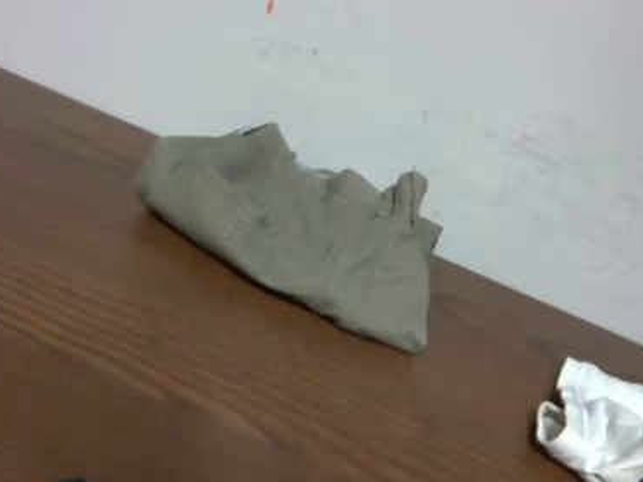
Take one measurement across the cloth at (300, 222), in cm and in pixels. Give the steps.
Real size ≈ 25.0 cm
Edges: (143, 167), (429, 268)
Apparent size = sqrt((429 - 143)^2 + (268 - 167)^2) = 303 px
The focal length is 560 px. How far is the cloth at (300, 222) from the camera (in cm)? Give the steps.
Depth = focal length * real size / apparent size = 560 * 25.0 / 303 = 46.2 cm
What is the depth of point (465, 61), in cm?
53.3
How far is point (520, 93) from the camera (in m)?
0.540
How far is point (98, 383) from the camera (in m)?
0.314
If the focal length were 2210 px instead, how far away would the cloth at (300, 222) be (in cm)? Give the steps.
Depth = focal length * real size / apparent size = 2210 * 25.0 / 303 = 182.3 cm
